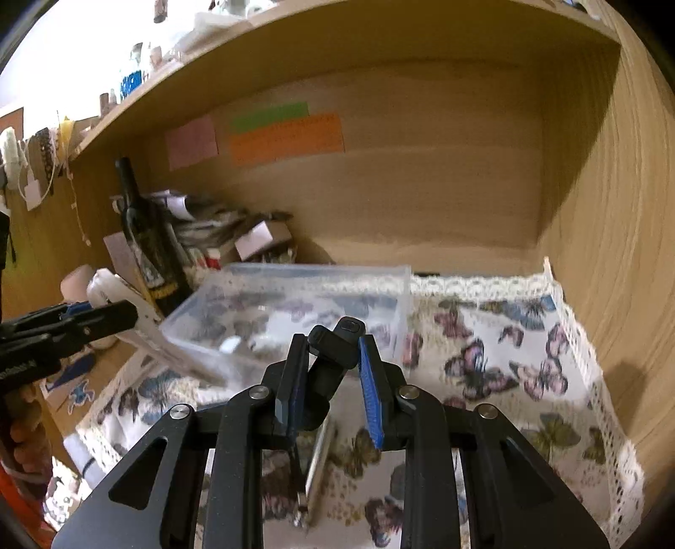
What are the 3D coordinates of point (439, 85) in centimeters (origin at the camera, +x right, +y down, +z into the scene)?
(15.2, -27.3, 26.7)

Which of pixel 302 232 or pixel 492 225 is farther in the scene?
pixel 302 232

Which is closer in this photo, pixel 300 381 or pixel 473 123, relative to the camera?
pixel 300 381

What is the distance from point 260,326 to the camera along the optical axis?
352 millimetres

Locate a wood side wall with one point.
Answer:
(612,254)

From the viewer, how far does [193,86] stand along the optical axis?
22.2cm

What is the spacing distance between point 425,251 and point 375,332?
7.23 inches

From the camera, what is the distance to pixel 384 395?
0.078 metres

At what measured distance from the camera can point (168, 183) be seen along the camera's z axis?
0.480 m

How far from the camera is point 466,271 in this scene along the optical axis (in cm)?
40.6

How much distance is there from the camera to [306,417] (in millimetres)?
103

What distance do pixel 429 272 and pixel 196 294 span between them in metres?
0.367

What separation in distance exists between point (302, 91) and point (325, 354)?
0.389m

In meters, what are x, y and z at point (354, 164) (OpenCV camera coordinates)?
(0.035, -0.178, 0.373)

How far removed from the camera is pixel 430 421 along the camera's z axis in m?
0.064

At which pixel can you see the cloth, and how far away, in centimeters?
(527, 372), 20.7 centimeters

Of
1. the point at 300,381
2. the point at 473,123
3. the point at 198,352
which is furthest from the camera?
the point at 473,123

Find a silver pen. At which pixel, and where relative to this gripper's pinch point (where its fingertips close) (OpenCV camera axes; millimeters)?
(319, 460), offset (-11, 113, 48)

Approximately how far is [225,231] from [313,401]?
1.188ft

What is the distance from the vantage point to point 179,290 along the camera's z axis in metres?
0.399
